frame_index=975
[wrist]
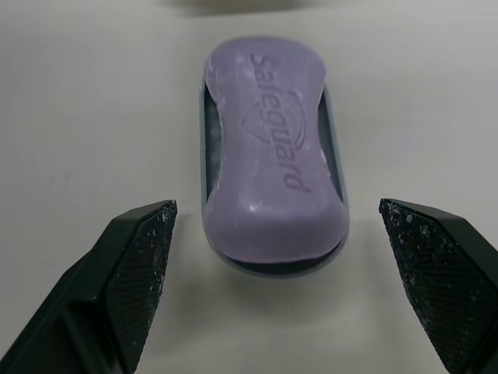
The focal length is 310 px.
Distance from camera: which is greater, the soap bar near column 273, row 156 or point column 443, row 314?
The soap bar near column 273, row 156

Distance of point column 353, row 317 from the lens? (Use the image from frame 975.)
3.9 in

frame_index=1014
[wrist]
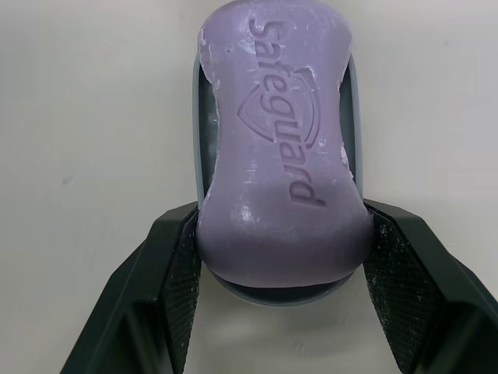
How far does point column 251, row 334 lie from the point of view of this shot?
3.7 in

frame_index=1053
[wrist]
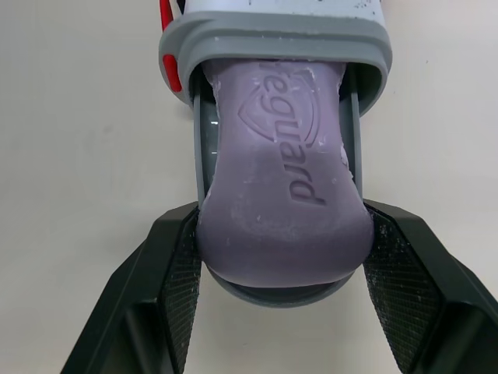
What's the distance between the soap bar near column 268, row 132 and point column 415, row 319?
2.1 in

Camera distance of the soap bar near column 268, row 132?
3.1 in

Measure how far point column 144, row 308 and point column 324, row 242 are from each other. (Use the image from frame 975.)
2.2 in

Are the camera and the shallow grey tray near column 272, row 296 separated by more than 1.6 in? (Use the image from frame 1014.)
Yes

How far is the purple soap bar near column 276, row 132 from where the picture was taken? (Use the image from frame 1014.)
3.1 in

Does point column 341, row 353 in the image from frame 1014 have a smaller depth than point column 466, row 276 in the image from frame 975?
No

